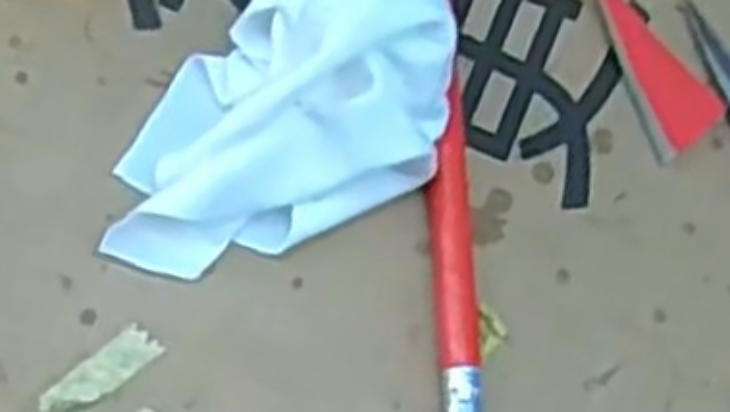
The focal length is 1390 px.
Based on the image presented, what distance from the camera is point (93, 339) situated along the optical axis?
260 millimetres

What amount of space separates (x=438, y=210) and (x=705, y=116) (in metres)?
0.061

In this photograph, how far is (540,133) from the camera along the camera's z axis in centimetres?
28.9

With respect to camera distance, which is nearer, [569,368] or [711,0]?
[569,368]

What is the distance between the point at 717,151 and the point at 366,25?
8.7 centimetres

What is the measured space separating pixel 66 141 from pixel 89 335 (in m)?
0.040

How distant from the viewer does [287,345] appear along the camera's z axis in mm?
265

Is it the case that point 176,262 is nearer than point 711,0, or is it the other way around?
point 176,262

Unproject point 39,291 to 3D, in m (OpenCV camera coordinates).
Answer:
(-0.062, 0.016, 0.261)

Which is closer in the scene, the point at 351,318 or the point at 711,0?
the point at 351,318

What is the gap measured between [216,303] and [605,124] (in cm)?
8.9

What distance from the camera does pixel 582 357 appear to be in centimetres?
27.4

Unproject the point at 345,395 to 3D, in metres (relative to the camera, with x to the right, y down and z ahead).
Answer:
(-0.004, 0.036, 0.264)

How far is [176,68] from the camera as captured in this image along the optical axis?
28.0 cm

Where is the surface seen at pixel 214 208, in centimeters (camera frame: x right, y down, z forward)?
(-2.8, 0.1, 25.8)

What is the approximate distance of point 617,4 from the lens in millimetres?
301

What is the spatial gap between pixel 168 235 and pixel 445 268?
0.174ft

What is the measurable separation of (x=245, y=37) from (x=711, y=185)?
0.323ft

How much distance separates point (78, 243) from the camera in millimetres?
265

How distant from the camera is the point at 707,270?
0.284 metres

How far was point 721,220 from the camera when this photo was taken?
11.31 inches
